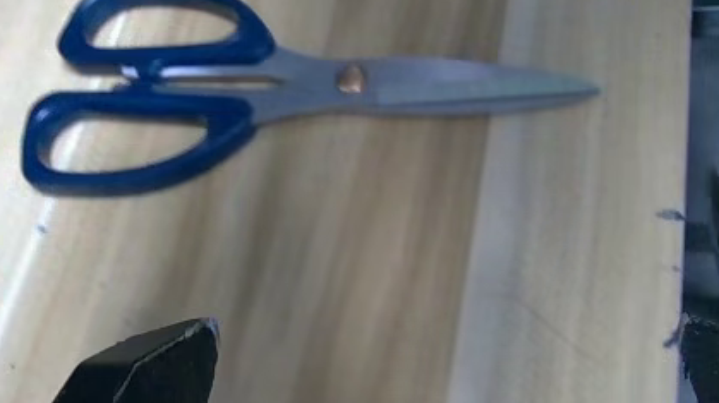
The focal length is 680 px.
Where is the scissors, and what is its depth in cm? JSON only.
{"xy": [428, 86], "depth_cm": 20.7}
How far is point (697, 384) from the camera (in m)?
0.101
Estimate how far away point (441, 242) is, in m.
0.197
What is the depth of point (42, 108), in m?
0.225
